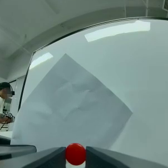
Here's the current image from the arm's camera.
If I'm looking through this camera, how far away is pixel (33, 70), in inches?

16.9

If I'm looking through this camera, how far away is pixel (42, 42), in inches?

92.8

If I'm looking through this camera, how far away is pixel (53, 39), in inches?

85.3

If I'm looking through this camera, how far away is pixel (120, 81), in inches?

8.9

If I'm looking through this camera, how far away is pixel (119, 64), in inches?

9.8

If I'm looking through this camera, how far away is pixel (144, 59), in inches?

9.0

